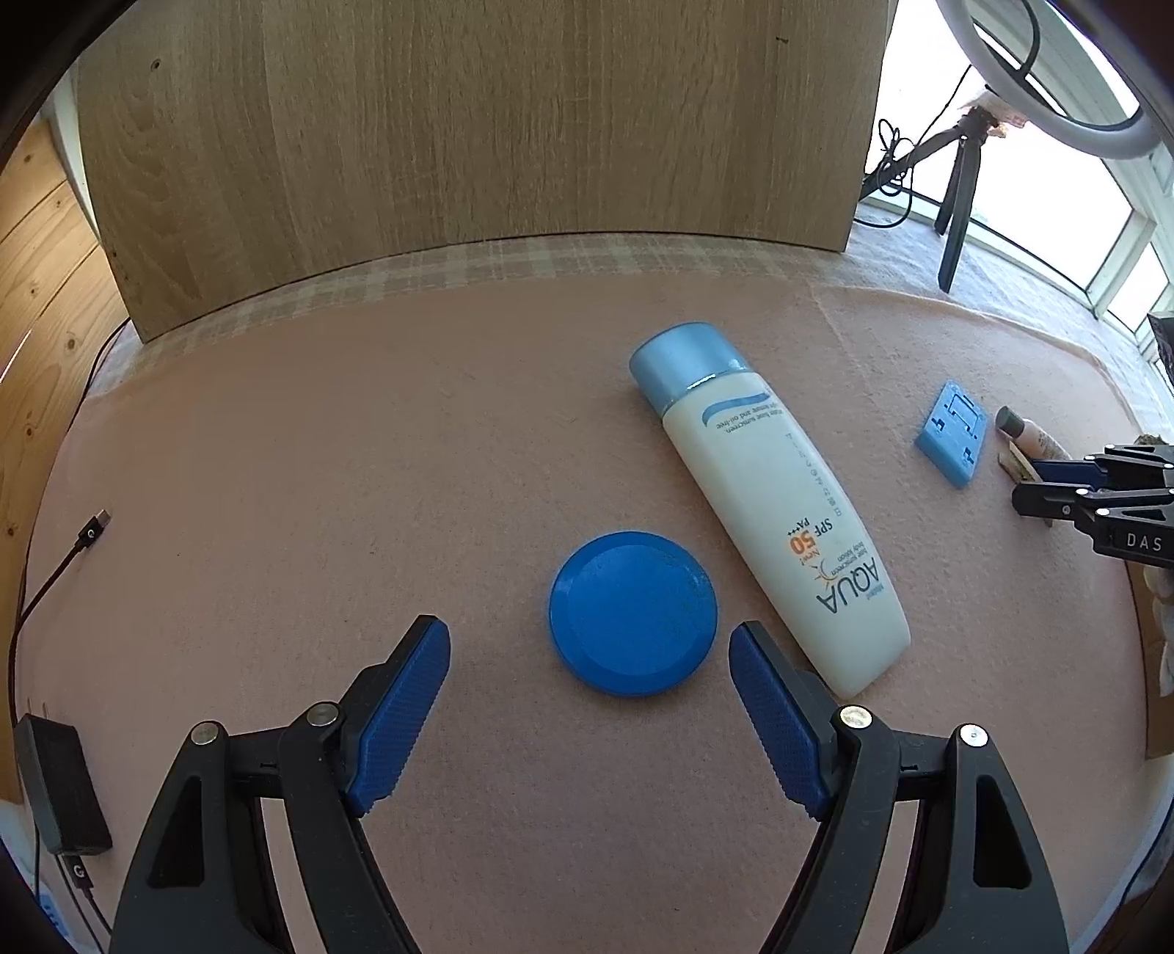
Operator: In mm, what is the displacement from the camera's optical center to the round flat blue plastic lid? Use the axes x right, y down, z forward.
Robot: 13, 32, 127
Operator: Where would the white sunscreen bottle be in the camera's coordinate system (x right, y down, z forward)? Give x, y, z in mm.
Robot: 56, 2, 132
